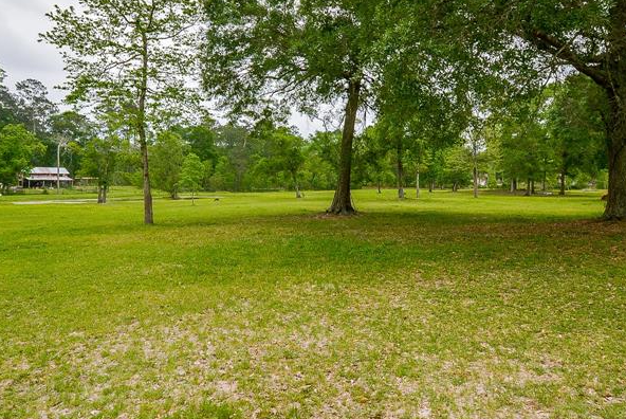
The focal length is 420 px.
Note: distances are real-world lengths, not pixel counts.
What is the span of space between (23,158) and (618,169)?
214ft

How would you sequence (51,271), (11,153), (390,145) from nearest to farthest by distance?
(51,271)
(390,145)
(11,153)

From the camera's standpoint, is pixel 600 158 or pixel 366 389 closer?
pixel 366 389

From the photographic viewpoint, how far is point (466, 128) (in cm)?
1548

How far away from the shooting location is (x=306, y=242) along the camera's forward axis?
49.5 feet

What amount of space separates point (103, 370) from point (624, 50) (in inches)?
630

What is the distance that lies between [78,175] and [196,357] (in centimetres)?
6273

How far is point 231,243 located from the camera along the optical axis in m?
15.2

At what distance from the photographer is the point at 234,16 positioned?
62.5 ft

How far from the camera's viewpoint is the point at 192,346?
6691 millimetres

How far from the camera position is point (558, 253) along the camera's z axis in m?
12.3

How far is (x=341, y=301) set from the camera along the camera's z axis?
8708 millimetres

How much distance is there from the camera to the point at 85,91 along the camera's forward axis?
64.8 feet

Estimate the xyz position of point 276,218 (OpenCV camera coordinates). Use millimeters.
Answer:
(-2005, 381, 23579)

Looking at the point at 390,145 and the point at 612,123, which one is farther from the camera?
the point at 390,145

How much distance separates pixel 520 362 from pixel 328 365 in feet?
8.63

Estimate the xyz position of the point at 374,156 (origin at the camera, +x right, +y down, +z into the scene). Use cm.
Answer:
(508, -450, 3388)

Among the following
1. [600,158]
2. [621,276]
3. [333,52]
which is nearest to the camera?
[621,276]

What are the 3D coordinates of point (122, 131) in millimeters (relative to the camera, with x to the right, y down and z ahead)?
(-9699, -4061, 21267)

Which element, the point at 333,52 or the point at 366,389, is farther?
the point at 333,52

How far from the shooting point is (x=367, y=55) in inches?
523

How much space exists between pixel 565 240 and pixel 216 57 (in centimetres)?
1705

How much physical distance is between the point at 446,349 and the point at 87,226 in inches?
776
